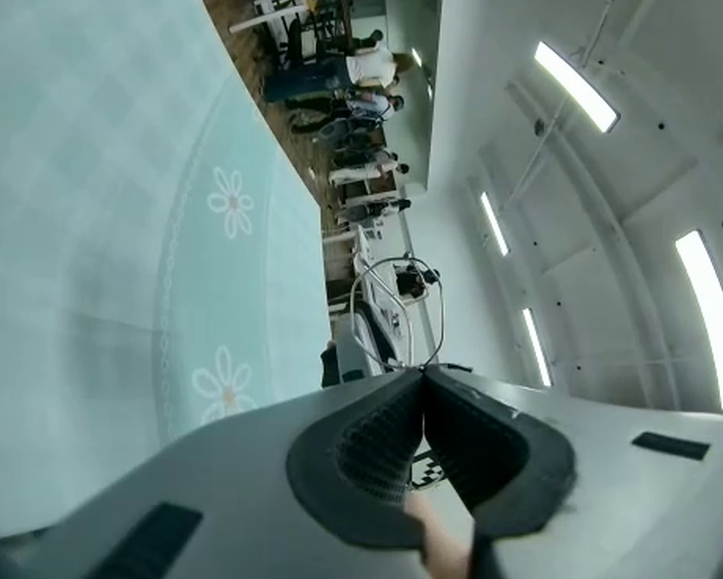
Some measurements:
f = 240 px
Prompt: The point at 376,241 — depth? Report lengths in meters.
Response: 4.459 m

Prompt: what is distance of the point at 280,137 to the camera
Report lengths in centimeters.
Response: 227.1 cm

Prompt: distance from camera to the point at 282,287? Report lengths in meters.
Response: 0.626 m

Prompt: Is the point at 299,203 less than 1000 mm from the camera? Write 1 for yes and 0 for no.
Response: 1

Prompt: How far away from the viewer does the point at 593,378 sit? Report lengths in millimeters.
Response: 2369 mm

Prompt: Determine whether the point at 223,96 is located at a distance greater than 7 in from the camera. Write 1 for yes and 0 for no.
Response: 1

